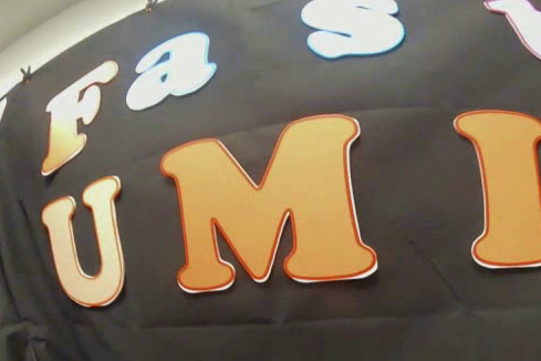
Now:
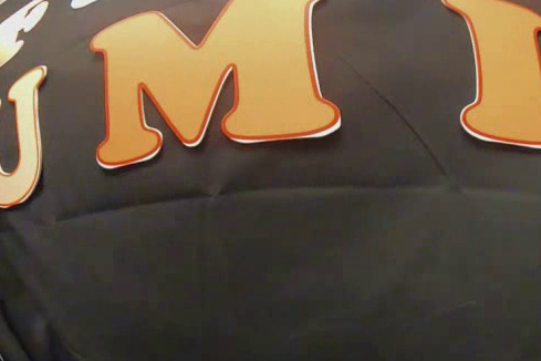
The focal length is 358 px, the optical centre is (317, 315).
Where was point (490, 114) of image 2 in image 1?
[496, 243]
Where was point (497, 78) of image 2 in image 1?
[501, 205]
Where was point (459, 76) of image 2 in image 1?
[470, 210]
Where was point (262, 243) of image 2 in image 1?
[318, 360]
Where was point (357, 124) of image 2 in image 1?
[390, 263]
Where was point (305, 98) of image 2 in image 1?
[349, 243]
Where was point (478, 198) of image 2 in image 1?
[487, 318]
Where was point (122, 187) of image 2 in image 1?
[200, 309]
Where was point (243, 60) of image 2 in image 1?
[298, 205]
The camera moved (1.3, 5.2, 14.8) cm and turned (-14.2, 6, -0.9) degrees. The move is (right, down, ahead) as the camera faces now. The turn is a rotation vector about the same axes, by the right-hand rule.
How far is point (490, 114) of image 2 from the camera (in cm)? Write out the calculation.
In image 1: (496, 243)
Lens distortion: too large to triangulate
Estimated depth: about 37.2 cm
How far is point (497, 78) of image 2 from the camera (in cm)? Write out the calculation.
In image 1: (501, 205)
Lens distortion: too large to triangulate
Estimated depth: about 34.1 cm
